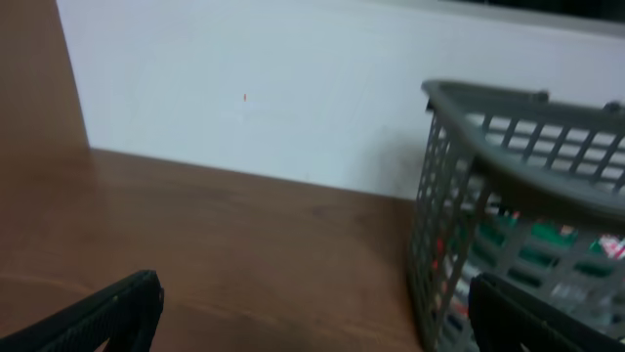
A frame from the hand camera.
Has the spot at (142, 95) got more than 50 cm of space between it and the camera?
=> yes
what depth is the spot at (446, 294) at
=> The spot at (446, 294) sits about 30.9 cm away.
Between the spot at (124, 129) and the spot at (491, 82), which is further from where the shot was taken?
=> The spot at (124, 129), I'd say.
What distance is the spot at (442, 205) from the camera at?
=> The spot at (442, 205) sits about 33.1 cm away.
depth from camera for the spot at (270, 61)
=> Close to 57.9 cm.
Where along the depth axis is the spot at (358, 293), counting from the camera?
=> Depth: 44.6 cm.
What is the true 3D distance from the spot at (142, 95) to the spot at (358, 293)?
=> Roughly 55.7 cm in a straight line.
